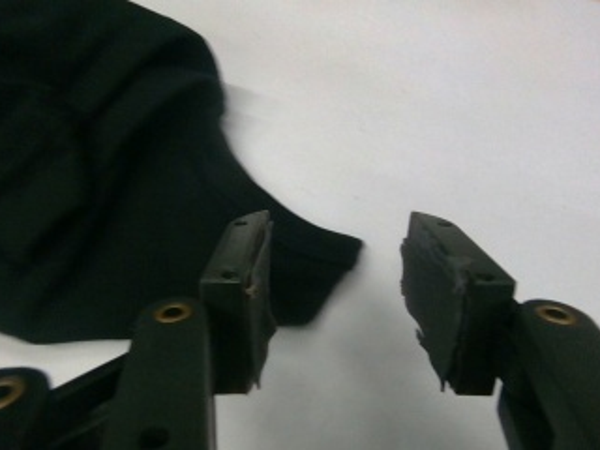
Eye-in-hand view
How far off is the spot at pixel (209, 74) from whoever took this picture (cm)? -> The depth is 19.6 cm.
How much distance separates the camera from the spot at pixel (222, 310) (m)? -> 0.074 m or so.
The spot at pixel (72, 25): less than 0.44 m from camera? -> Yes.
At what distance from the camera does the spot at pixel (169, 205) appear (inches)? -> About 7.2 in from the camera.
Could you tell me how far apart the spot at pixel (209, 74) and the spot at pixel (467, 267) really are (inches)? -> Approximately 6.5 in.
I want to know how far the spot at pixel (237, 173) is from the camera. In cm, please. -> 19.2 cm or so.
